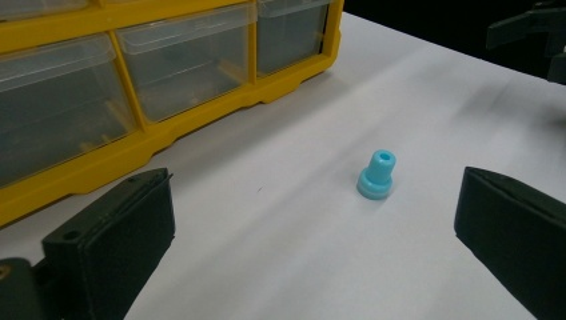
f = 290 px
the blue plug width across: 2.3 cm.
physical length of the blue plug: 4.0 cm.
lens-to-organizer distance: 24.3 cm.
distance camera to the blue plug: 22.2 cm.
